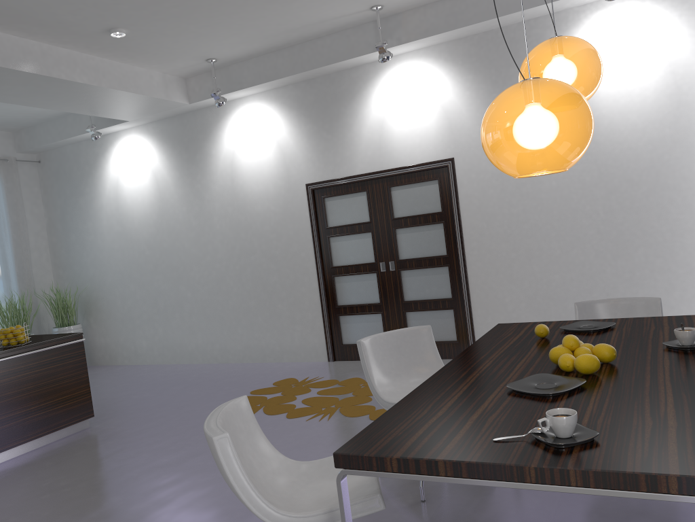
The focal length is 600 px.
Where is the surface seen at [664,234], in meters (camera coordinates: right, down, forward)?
(2.78, -0.23, 5.27)

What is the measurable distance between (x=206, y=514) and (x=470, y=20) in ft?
15.3

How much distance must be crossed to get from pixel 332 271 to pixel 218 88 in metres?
2.37

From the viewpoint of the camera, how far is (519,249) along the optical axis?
19.2 ft

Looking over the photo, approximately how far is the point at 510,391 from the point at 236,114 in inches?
231

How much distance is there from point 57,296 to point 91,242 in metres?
0.87

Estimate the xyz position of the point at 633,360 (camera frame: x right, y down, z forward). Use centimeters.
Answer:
(112, 39, 235)

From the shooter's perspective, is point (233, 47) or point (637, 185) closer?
point (637, 185)

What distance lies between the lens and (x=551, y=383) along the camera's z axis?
7.10 ft

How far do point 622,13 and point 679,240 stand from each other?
204cm

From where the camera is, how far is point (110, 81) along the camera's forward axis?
615 cm

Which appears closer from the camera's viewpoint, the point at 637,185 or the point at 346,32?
the point at 637,185

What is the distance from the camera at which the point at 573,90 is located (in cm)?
187

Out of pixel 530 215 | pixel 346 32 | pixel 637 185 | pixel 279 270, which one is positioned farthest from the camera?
pixel 279 270

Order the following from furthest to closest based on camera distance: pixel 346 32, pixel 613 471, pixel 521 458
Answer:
pixel 346 32 > pixel 521 458 > pixel 613 471

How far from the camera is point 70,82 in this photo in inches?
228

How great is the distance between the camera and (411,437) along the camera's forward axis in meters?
1.80

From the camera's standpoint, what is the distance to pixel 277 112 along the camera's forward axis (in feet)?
22.9

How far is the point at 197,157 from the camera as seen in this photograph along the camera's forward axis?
24.8 feet

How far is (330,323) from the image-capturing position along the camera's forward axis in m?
6.93

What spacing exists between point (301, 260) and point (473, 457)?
217 inches

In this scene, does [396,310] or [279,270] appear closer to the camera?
[396,310]

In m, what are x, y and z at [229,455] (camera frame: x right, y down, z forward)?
(-0.40, 0.65, 2.02)
